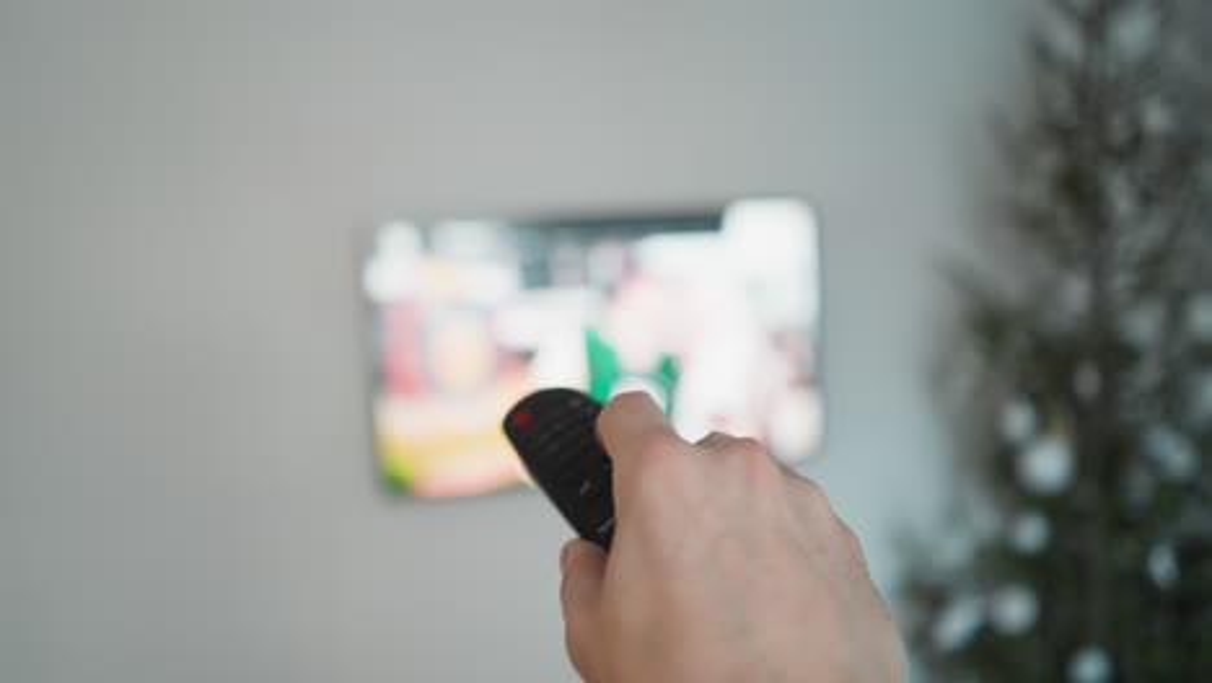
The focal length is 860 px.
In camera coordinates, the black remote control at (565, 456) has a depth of 40.5 cm.
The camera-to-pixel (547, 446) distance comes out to 41.0 cm.
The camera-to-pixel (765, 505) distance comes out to 28.3 cm.
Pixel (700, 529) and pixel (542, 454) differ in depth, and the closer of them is pixel (700, 529).
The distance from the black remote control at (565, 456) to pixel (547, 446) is 1.1 cm.
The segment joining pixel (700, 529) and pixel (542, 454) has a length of 14.5 cm.
